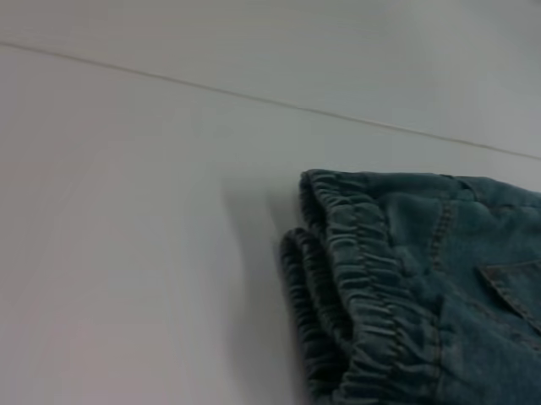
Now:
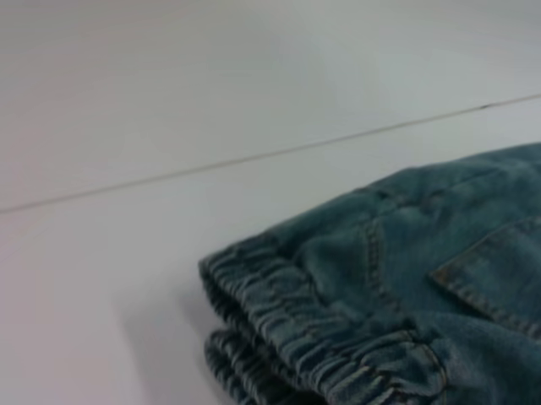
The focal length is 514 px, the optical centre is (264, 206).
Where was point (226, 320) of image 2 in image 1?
[310, 226]
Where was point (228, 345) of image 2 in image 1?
[306, 245]
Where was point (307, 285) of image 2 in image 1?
[382, 224]
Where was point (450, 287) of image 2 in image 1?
[492, 283]
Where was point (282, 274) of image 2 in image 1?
[367, 207]
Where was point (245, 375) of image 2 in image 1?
[311, 272]
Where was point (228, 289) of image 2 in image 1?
[322, 200]
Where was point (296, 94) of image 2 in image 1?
[403, 80]
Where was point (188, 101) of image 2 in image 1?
[311, 46]
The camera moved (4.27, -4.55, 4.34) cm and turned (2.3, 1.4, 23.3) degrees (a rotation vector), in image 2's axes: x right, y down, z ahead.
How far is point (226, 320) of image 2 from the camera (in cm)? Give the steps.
Same point in image 1: (310, 226)
Lens distortion: small
With the camera's turn undone = (310, 226) rotated by (-2.3, -1.4, -23.3) degrees = (306, 229)
Shift in y = 229 - 320 = -91 px
Pixels from centre = 229 - 206 = 23 px
Depth = (focal length · move down - pixels from centre · move ahead) / shift = (514 · (-4.55) - 23 · 4.34) / (-91) = (-2338.7 - 99.82) / (-91) = -2438.52 / (-91) = 26.8 cm
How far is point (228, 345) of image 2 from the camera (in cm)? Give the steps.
Same point in image 1: (306, 245)
Lens distortion: small
With the camera's turn undone = (306, 245) rotated by (-2.3, -1.4, -23.3) degrees = (310, 248)
Shift in y = 248 - 345 = -97 px
Pixels from centre = 248 - 206 = 42 px
Depth = (focal length · move down - pixels from centre · move ahead) / shift = (514 · (-4.55) - 42 · 4.34) / (-97) = (-2338.7 - 182.28) / (-97) = -2520.98 / (-97) = 26.0 cm
